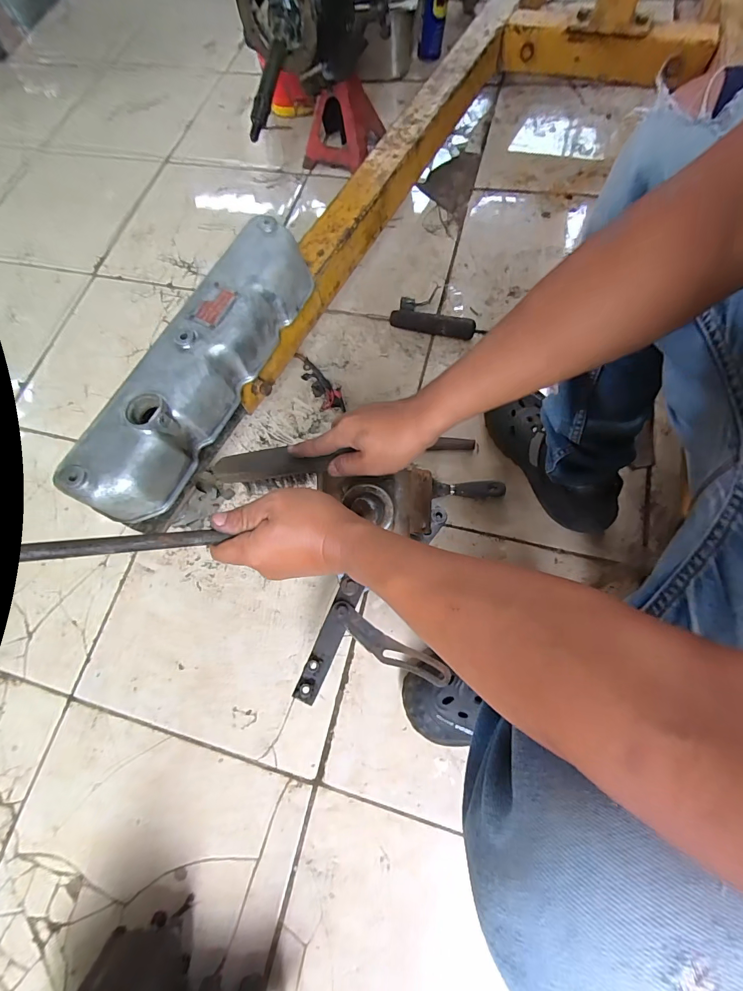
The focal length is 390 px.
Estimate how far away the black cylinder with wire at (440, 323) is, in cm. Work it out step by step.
Edges: (391, 313), (485, 331)
Actual span ≈ 19.6 cm
Span in pixels = √((485 - 391)² + (331 - 313)²) = 96 px
Distance = focal length · actual span / span in pixels = 390 · 19.6 / 96 = 79.6 cm
